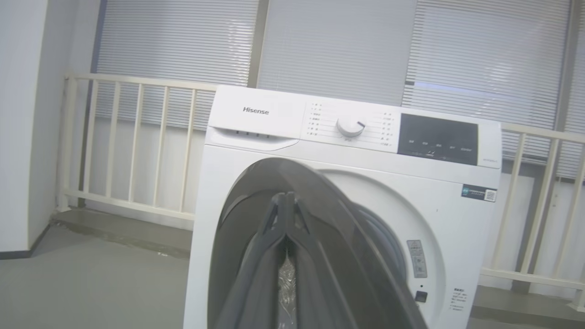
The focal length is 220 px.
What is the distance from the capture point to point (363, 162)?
419mm

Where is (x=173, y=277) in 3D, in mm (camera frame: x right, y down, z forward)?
(-535, 535, 1008)

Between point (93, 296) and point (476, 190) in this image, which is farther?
point (93, 296)

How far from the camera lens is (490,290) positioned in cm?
118.3

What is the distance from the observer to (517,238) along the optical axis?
111.1 cm

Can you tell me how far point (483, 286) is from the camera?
47.28 inches

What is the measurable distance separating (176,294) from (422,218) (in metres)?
1.002

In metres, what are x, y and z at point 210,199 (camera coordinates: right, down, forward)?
(-0.165, 0.082, 0.462)

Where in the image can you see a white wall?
(23, 114)

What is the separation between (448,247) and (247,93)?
1.588 feet

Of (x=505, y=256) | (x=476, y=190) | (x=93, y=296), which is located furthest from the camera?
(x=505, y=256)

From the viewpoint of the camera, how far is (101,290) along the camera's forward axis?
0.893 meters

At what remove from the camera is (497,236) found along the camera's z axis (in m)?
1.118

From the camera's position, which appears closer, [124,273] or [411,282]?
[411,282]

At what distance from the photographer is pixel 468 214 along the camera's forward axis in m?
0.397

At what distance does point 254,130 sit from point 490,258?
1415 millimetres

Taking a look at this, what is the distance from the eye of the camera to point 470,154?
1.309ft

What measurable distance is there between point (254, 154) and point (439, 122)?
350mm
